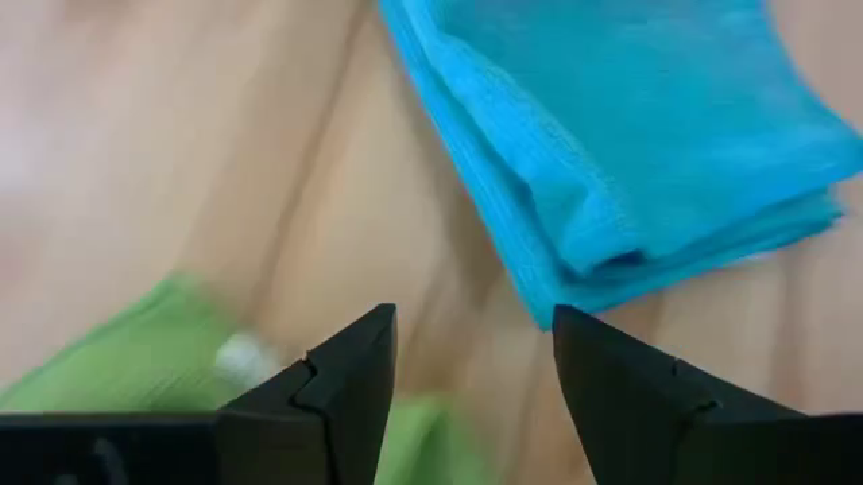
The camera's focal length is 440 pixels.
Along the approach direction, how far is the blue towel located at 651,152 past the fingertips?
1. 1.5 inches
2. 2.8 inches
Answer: 2.
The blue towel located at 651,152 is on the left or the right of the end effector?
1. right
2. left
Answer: 1.
